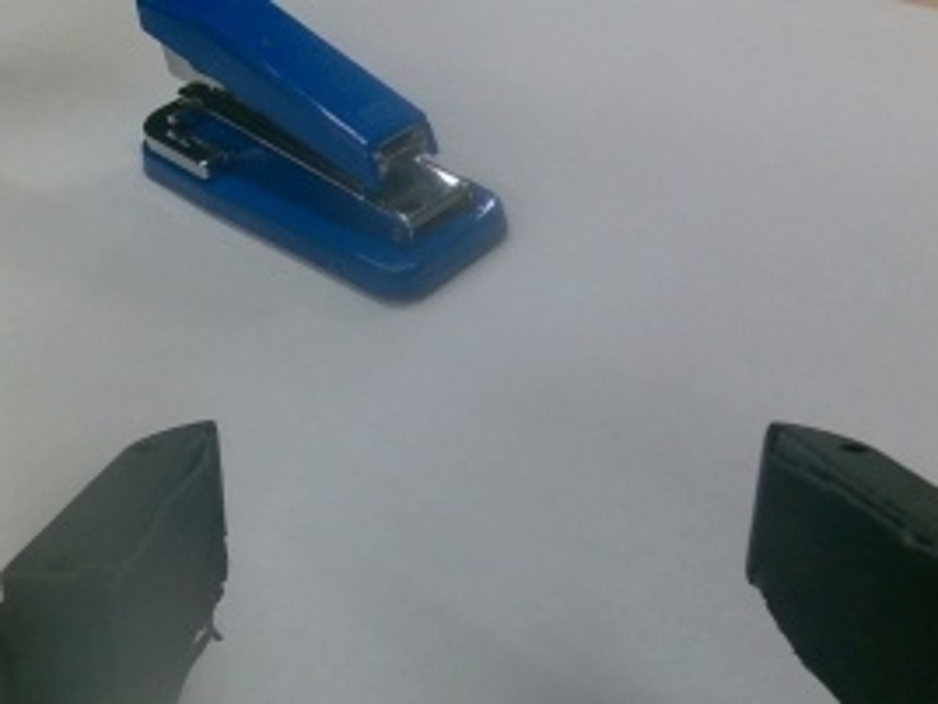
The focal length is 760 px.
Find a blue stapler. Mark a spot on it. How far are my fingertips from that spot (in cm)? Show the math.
Where the fingertips would meet: pixel (479, 463), depth ≈ 11.2 cm
Blue stapler: pixel (288, 145), depth ≈ 22.5 cm
Ahead = object depth − fingertip depth = 22.5 − 11.2 = 11.3 cm
Right of the fingertips ≈ -4.7 cm
Down from the fingertips ≈ -8.8 cm
Distance = √(ahead² + right² + down²) = √(11.3² + (-4.7)² + (-8.8)²) = 15.1 cm
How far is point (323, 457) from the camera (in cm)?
17.5
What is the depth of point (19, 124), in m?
0.302
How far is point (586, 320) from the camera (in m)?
0.199
